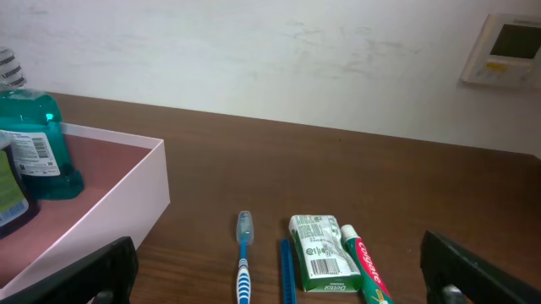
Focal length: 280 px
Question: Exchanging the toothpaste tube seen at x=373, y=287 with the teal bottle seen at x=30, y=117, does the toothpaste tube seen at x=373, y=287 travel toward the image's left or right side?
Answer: left

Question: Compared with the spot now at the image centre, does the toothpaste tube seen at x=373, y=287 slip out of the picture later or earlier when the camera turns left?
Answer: earlier

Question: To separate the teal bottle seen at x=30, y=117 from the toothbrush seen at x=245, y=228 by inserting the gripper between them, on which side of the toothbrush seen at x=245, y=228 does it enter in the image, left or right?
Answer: left

